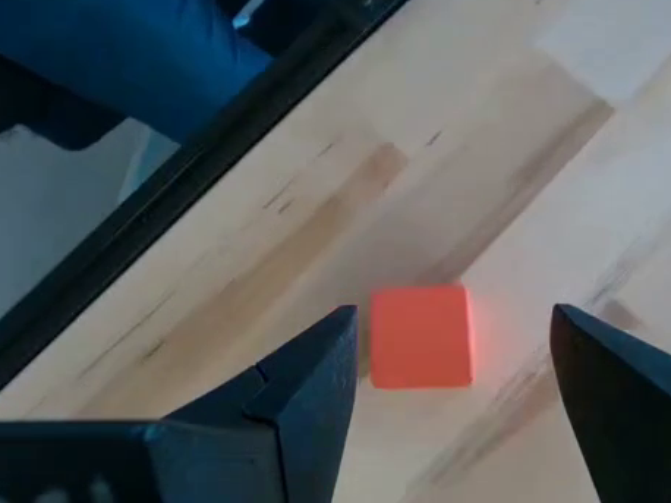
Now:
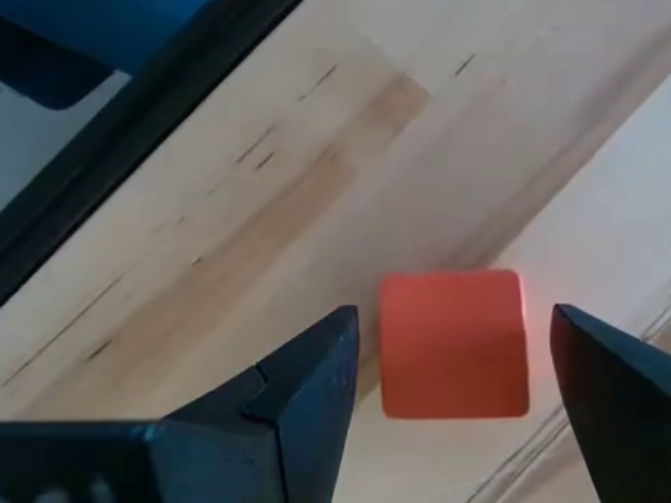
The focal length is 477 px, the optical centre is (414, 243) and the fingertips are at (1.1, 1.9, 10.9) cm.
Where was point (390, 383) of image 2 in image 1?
[377, 364]
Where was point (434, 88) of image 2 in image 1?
[412, 154]
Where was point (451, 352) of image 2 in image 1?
[422, 341]
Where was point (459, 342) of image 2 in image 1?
[427, 333]
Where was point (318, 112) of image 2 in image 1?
[326, 170]
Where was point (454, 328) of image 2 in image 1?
[424, 323]
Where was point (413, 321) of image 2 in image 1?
[395, 322]
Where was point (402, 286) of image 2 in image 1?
[387, 298]
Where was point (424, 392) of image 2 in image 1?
[402, 368]
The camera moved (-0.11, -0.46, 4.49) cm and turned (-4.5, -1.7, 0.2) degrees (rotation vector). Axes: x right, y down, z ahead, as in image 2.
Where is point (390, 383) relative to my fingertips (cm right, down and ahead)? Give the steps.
In image 1: (377, 364)
Lens distortion: small
Corrected for the turn = (377, 364) rotated by (4.5, 1.7, -0.2) degrees = (392, 325)
Disparity in y = 325 − 383 = -58 px
Pixels from centre = 325 − 243 = 82 px
Depth = (focal length × move down − pixels from centre × move ahead) / disparity = (477 × (-0.46) − 82 × 4.49) / (-58) = (-219.42 − 368.18) / (-58) = -587.6 / (-58) = 10.1 cm
Right of the camera = (x − centre x) × depth / focal length = (390 − 414) × 10.1 / 477 = -0.5 cm
Down from the camera = (y − centre y) × depth / focal length = (383 − 243) × 10.1 / 477 = 3.0 cm
Offset = (right, down, depth) − fingertips = (-0.5, 3.0, 10.1) − (1.1, 1.9, 10.9) = (-1.6, 1.1, -0.8) cm
Between the fingers? yes
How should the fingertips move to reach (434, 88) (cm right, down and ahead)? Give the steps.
In image 1: (412, 154)
Lens distortion: small
Corrected for the turn = (412, 154) rotated by (4.5, 1.7, -0.2) degrees = (426, 115)
Disparity in y = 115 − 88 = 27 px
Pixels from centre = 115 − 243 = -128 px
Depth = (focal length × move down − pixels from centre × move ahead) / disparity = (477 × (-0.46) − (-128) × 4.49) / 27 = (-219.42 − (-574.72)) / 27 = 355.3 / 27 = 13.2 cm
Right of the camera = (x − centre x) × depth / focal length = (434 − 414) × 13.2 / 477 = 0.6 cm
Down from the camera = (y − centre y) × depth / focal length = (88 − 243) × 13.2 / 477 = -4.3 cm
Offset = (right, down, depth) − fingertips = (0.6, -4.3, 13.2) − (1.1, 1.9, 10.9) = (-0.5, -6.2, 2.3) cm
Between the fingers? no
